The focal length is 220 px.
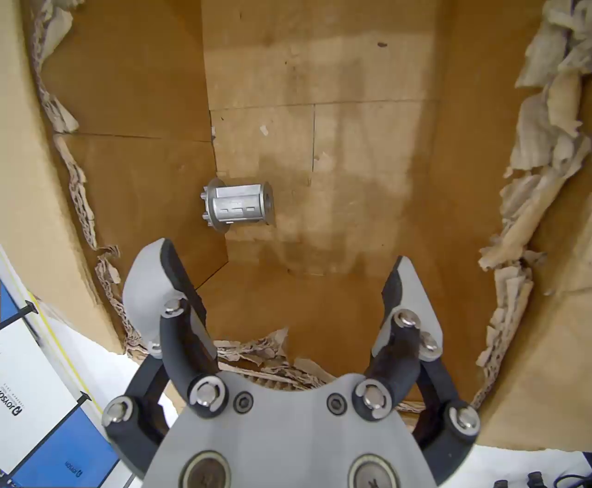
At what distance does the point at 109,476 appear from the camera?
2.684 meters

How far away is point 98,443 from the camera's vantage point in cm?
268.5

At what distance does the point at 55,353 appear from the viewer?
2.193 metres

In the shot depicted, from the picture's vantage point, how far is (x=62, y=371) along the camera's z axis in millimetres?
2281

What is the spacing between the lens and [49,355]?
2.188m

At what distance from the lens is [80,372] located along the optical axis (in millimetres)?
2196

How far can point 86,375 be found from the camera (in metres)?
2.184

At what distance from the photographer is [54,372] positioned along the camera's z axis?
7.172ft

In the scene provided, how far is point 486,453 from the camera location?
121.0 cm

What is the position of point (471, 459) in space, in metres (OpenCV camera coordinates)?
(1.179, 1.349, 1.256)
